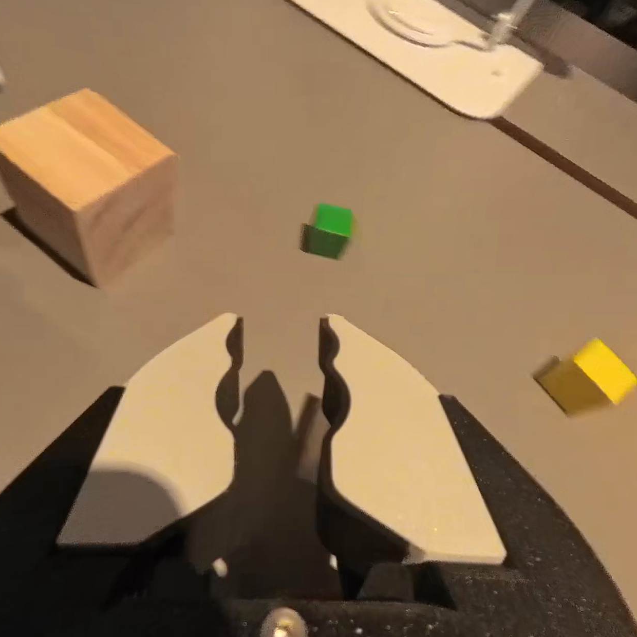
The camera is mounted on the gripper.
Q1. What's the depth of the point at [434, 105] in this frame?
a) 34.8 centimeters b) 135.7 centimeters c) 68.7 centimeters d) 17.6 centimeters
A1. a)

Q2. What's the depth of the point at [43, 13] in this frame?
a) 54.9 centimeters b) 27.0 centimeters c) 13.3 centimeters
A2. b)

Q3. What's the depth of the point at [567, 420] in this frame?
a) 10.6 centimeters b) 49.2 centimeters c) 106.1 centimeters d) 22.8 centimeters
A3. d)

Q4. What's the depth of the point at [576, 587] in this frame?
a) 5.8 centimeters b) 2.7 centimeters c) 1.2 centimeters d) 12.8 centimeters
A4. a)

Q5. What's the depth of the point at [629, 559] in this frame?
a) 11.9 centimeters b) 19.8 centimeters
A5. b)

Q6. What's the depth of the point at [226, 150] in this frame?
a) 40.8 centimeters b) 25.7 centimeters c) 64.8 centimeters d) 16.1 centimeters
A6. b)

